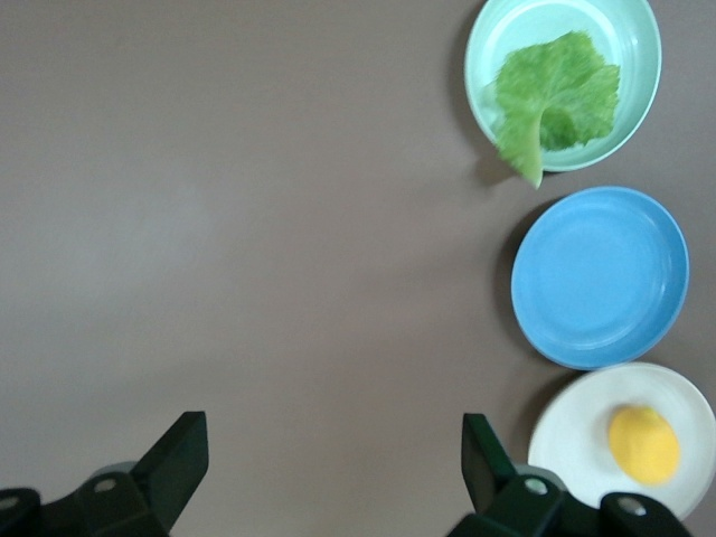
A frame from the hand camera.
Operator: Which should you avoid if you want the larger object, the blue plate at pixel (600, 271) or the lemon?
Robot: the lemon
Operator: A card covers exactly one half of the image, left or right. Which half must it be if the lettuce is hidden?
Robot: right
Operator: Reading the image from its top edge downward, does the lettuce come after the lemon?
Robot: no
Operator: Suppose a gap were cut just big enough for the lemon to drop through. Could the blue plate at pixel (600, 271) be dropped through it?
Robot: no
